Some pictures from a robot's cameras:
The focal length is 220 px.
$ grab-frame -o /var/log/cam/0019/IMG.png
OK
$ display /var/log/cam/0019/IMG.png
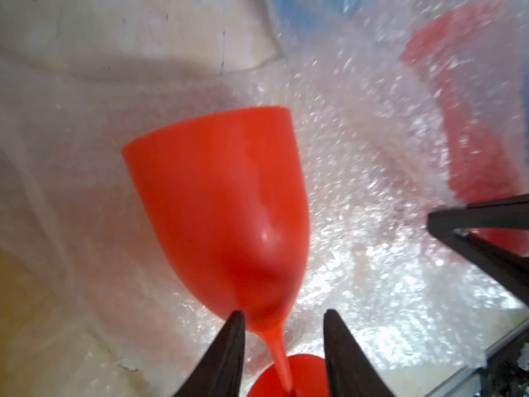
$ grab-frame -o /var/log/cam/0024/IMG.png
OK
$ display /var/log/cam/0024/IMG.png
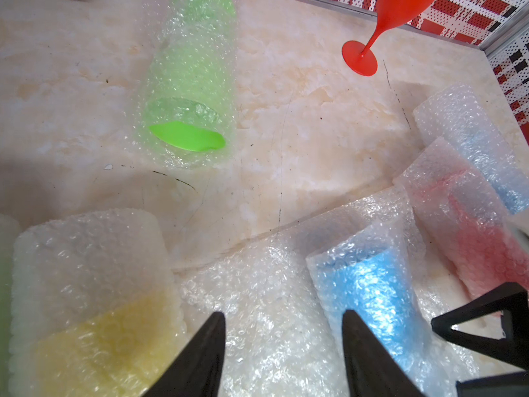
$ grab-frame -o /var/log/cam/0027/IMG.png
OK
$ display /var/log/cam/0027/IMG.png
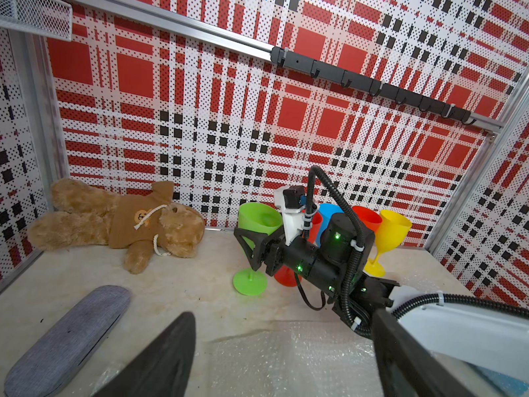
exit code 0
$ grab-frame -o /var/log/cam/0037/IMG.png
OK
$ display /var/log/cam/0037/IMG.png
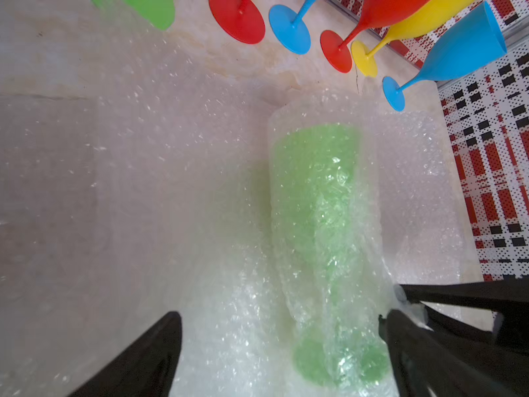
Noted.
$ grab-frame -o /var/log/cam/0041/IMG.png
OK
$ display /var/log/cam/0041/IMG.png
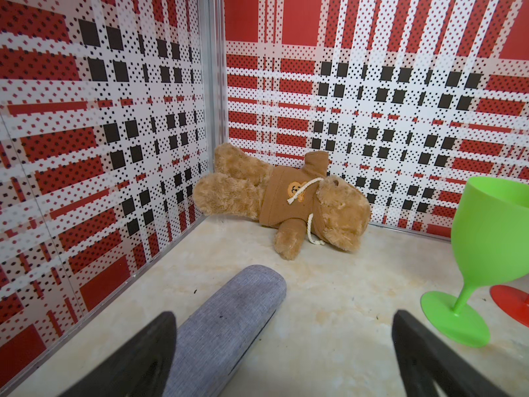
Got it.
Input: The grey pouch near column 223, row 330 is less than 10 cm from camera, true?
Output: no
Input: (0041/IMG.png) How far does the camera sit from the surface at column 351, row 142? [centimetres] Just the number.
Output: 46.1
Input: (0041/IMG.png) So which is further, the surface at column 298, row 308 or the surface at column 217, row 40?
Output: surface at column 217, row 40
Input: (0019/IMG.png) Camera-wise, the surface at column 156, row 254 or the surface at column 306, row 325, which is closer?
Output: surface at column 156, row 254
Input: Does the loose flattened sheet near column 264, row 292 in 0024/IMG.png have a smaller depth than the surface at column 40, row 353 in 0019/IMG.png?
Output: no
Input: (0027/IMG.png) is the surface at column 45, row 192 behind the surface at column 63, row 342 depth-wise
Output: yes
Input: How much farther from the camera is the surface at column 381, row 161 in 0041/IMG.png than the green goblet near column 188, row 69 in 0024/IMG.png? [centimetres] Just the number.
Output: 25.3
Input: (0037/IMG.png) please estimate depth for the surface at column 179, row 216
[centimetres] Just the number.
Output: 20.2
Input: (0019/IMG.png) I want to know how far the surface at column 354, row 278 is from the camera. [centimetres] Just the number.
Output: 18.9
